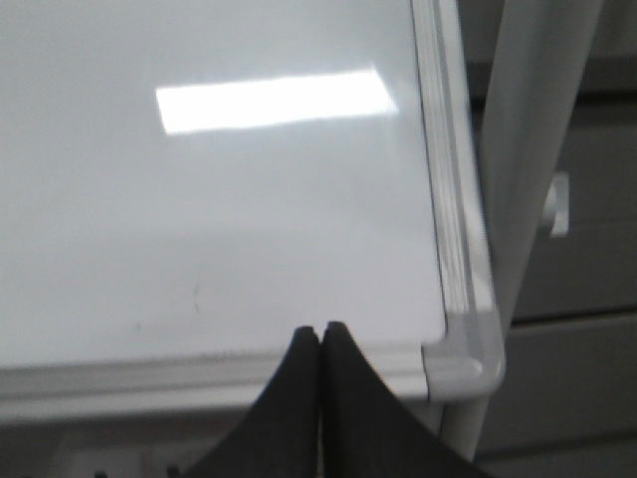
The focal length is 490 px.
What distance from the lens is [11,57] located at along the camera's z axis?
212 mm

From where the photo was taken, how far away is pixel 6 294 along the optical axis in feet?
0.621

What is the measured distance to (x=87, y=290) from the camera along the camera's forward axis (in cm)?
19.1

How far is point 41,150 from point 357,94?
13.7 centimetres

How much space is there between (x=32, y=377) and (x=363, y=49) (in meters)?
0.192

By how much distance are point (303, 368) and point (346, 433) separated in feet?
0.070

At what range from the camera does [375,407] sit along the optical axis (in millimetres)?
78

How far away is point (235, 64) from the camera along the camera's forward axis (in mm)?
221

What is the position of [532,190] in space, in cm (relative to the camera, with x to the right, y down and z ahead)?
(8.0, -1.4, 18.6)

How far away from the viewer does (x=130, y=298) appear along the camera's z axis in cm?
19.1

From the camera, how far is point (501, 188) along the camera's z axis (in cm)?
19.4

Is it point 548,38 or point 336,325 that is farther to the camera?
point 548,38

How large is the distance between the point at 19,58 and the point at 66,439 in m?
0.184

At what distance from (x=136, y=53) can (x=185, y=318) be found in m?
0.120

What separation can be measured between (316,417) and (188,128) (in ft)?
0.539

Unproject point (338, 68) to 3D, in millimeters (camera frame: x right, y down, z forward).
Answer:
(8, -74, 224)

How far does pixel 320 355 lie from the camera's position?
0.318ft

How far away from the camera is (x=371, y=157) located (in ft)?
0.701

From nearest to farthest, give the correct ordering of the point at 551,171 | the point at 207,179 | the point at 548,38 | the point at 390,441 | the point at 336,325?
1. the point at 390,441
2. the point at 336,325
3. the point at 548,38
4. the point at 551,171
5. the point at 207,179

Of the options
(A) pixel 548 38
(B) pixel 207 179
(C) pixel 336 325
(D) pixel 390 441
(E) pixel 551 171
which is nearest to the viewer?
(D) pixel 390 441

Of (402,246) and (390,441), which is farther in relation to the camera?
(402,246)

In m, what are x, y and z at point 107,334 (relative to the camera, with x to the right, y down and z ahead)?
(-0.081, 0.040, 0.186)

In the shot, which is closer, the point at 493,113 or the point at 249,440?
the point at 249,440
